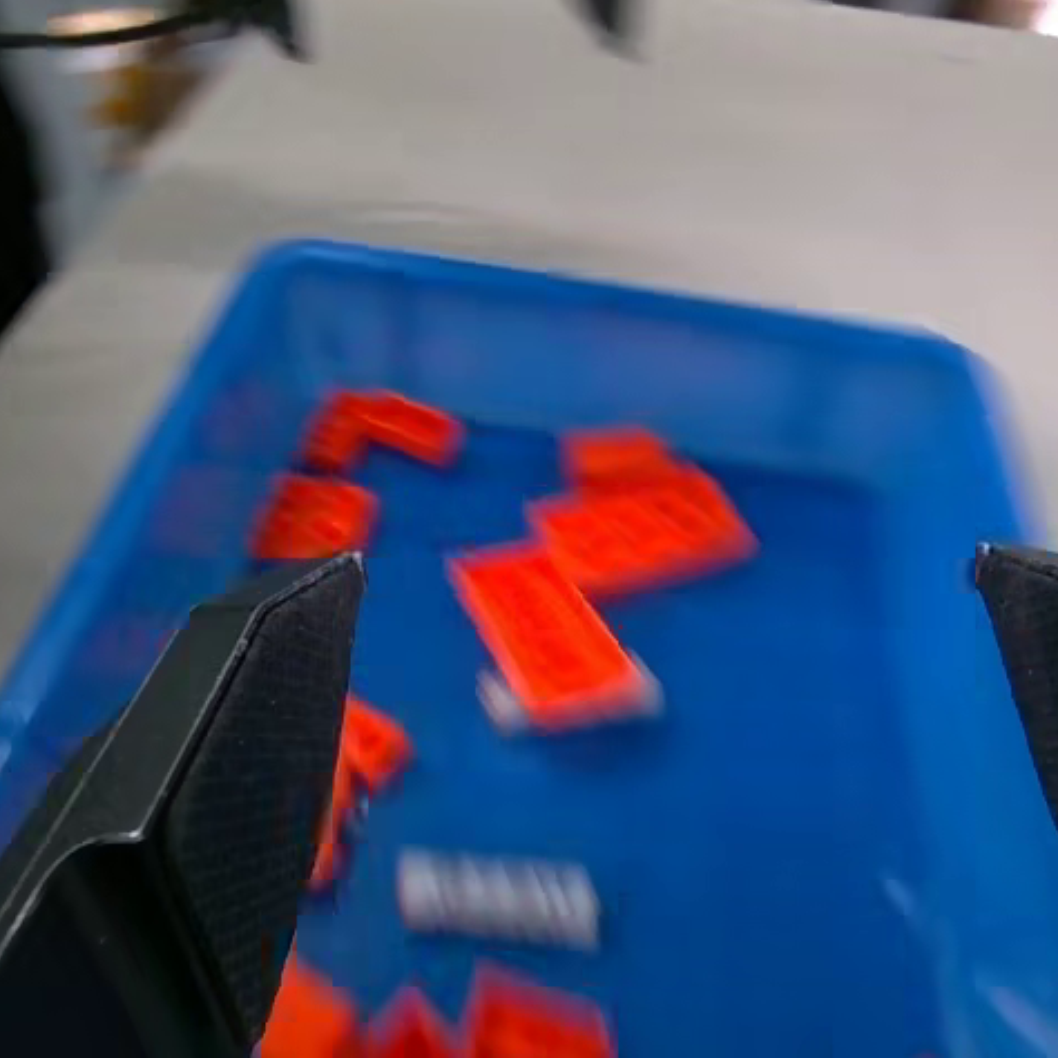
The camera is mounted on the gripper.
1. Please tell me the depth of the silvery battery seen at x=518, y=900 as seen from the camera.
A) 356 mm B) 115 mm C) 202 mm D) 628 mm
C)
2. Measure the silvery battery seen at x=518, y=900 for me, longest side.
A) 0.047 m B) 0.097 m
A)
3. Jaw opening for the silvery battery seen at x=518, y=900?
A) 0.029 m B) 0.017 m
B)
